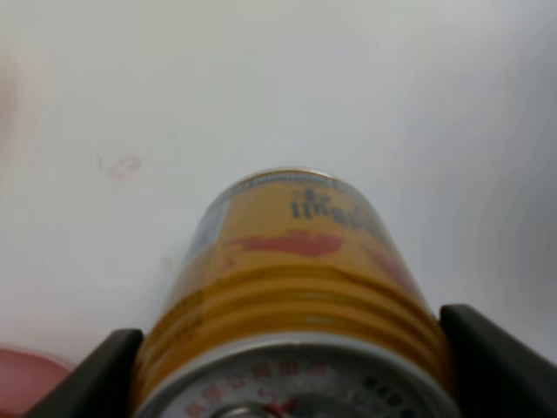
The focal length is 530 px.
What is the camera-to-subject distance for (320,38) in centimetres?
23.9

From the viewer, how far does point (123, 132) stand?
0.779 feet

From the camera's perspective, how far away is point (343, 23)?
0.24 m

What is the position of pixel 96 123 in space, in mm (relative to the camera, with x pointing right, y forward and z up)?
(-83, 237, 39)

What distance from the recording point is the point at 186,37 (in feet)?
0.77

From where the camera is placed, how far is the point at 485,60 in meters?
0.24

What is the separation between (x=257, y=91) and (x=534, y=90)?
0.13 m

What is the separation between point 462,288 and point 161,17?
0.19m

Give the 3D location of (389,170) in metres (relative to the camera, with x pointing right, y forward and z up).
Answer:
(0.051, 0.252, 0.020)

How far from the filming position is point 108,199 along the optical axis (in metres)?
0.24

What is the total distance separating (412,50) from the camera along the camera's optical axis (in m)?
0.24

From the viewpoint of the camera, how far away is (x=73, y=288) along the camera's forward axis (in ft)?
0.81

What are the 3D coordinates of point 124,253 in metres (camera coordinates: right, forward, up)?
(-0.073, 0.244, -0.019)

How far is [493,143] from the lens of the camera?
0.25 meters

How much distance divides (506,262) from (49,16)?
238mm

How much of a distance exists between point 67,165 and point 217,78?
0.08 metres

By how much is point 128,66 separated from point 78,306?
112mm

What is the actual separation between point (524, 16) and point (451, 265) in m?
0.12
